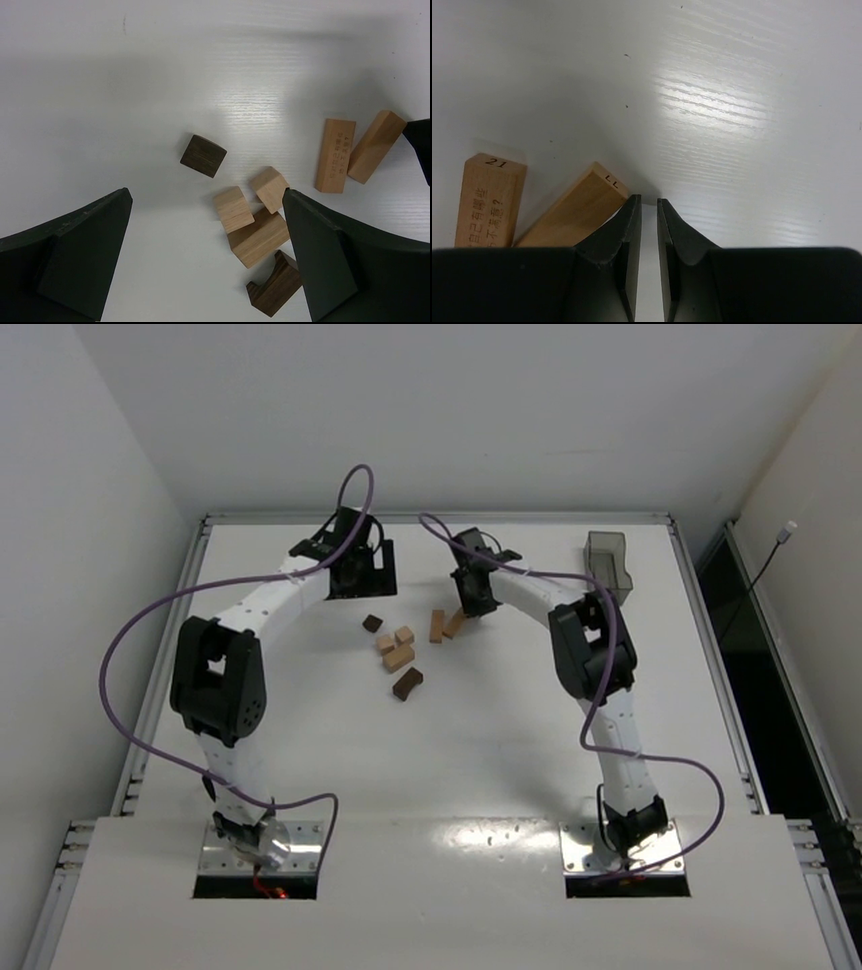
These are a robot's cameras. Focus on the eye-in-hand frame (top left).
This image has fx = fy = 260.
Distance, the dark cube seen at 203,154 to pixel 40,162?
16 centimeters
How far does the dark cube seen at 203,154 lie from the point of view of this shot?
24 centimeters
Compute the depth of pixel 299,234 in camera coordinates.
12 centimeters
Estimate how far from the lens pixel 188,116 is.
25 centimeters
